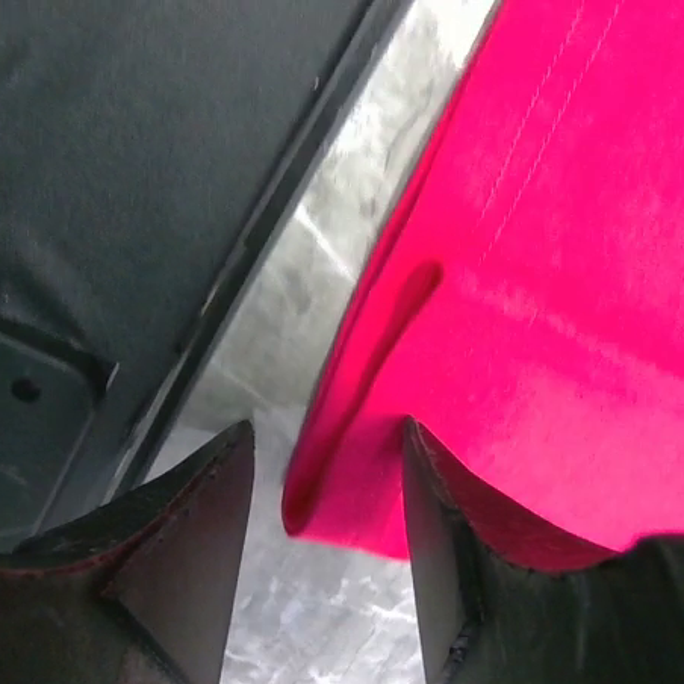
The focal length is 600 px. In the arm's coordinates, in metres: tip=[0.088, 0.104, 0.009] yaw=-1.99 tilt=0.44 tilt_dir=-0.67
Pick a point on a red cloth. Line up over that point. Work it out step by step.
Red cloth: at (584, 301)
Going straight down, the gripper lands at: (324, 432)
Gap right in the picture ≈ 0.063 m
Gap up in the picture ≈ 0.031 m
Picture right, in the arm's axes = (cos(yaw), sin(yaw)) = (cos(-1.99), sin(-1.99)) = (-0.407, -0.913)
Picture up, in the arm's axes = (-sin(yaw), cos(yaw)) = (0.913, -0.407)
Move = gap right * picture right + gap up * picture up = 0.063 * (-0.407, -0.913) + 0.031 * (0.913, -0.407) = (0.003, -0.070) m
Goal = tip + move = (0.088, 0.104) + (0.003, -0.070) = (0.091, 0.034) m
Distance to move = sqrt(0.003^2 + (-0.070)^2) = 0.070 m
Lined up before moving (within 0.02 m)? 0.070 >= 0.02, so no
